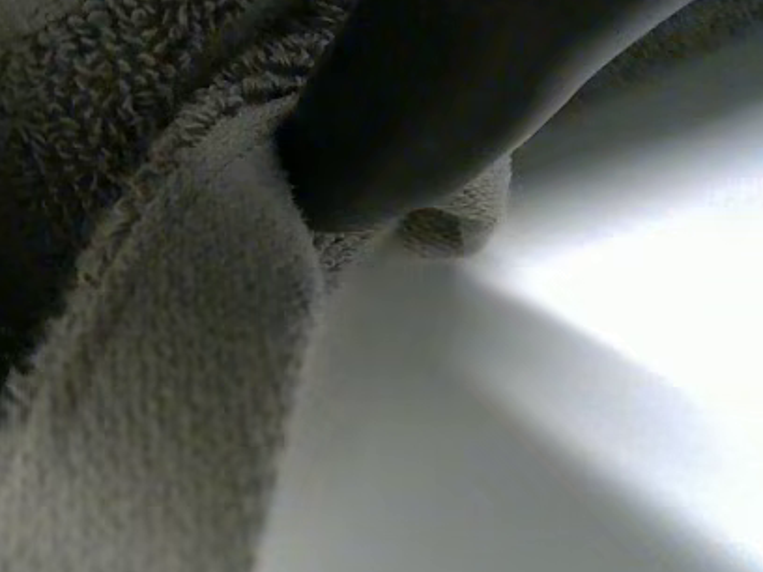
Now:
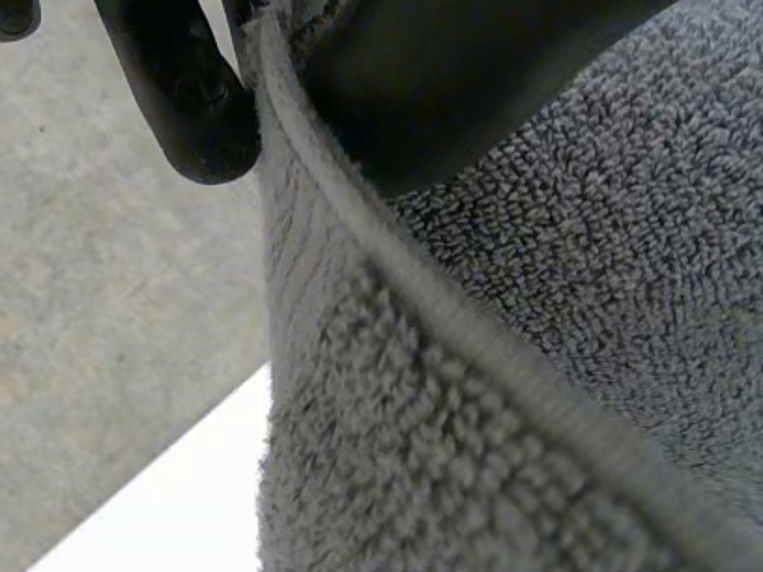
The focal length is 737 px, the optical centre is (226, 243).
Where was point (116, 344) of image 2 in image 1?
out of view
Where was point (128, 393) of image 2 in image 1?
out of view
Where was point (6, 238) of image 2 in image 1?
out of view
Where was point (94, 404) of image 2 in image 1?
out of view
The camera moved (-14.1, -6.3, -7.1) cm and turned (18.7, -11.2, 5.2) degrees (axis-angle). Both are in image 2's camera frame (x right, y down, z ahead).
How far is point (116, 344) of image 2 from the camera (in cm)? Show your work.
Match in image 1: out of view, so can't triangulate
Estimated depth ≈ 70.8 cm
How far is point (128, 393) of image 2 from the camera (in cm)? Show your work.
Match in image 1: out of view, so can't triangulate
Estimated depth ≈ 71.1 cm
